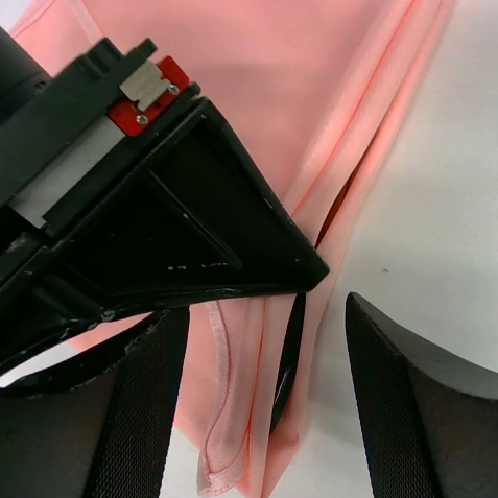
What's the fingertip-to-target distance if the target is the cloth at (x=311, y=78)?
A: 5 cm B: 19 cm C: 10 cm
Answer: C
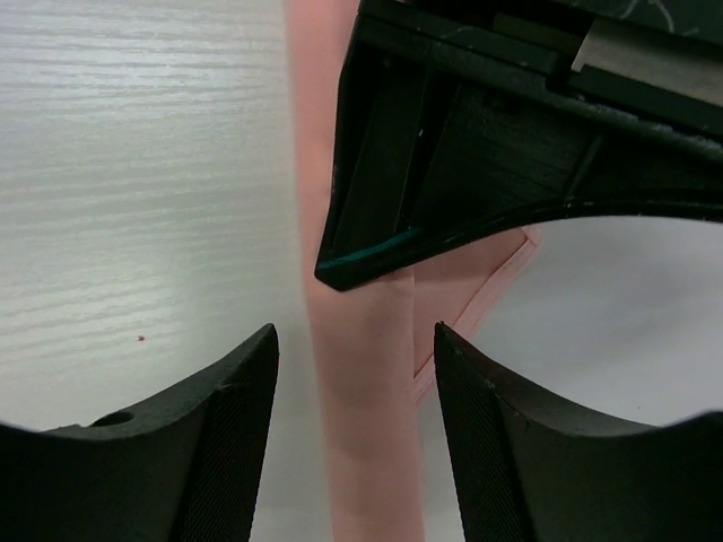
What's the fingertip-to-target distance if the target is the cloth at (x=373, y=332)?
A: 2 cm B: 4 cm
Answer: A
